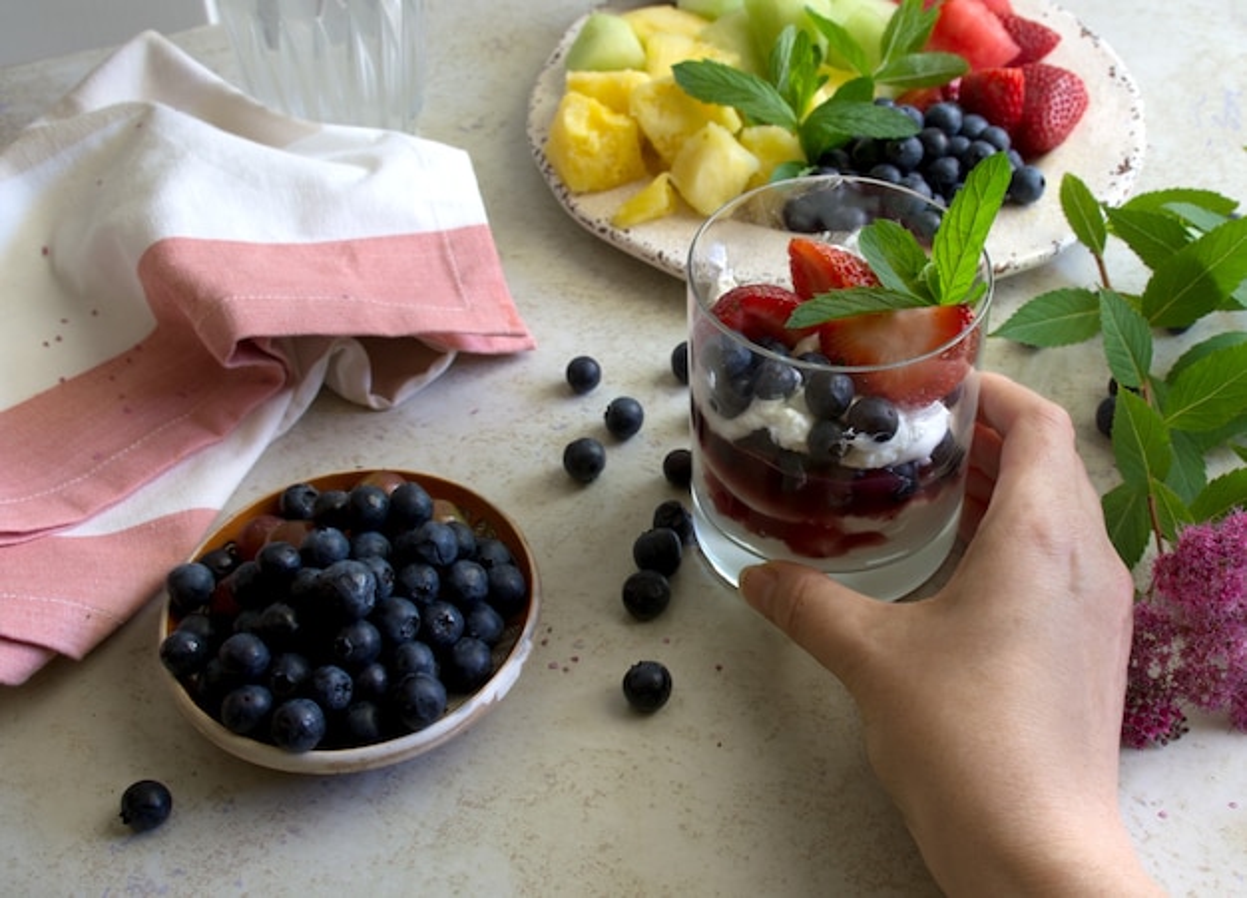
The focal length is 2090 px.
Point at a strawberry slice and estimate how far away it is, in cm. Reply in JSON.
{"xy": [903, 347], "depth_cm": 59.9}
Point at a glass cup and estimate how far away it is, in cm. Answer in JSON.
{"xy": [823, 415], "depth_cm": 59.3}
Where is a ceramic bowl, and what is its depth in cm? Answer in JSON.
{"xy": [455, 709], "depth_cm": 60.9}
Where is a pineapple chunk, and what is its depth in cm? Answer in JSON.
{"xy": [676, 116], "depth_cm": 81.2}
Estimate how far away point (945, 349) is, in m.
0.589
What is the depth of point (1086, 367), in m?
0.758
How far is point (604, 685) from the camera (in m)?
0.649
